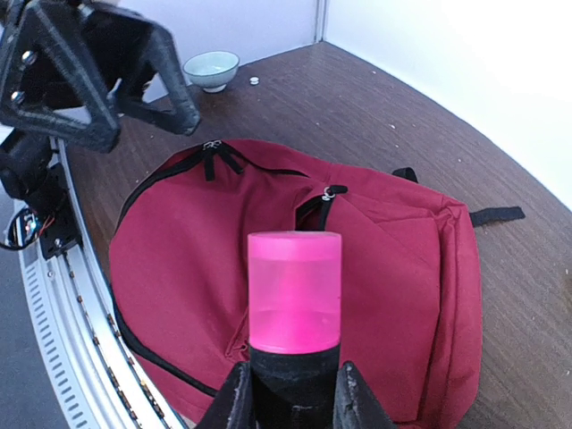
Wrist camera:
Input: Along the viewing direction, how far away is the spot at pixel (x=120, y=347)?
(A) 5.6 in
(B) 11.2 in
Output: (B) 11.2 in
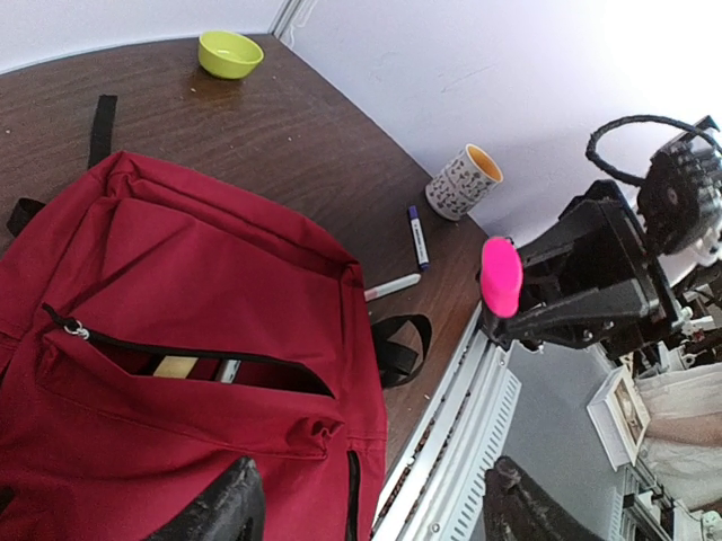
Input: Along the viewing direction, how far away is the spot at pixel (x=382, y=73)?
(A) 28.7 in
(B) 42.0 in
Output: (A) 28.7 in
